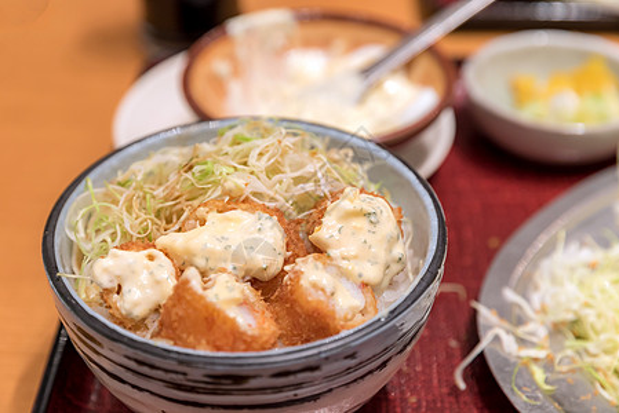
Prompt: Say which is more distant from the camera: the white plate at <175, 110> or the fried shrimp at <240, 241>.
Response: white plate

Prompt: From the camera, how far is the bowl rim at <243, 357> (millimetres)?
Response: 327

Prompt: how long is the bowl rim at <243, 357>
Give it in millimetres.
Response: 131

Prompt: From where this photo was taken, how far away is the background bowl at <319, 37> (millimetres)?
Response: 604

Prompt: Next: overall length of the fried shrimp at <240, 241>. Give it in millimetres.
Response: 52

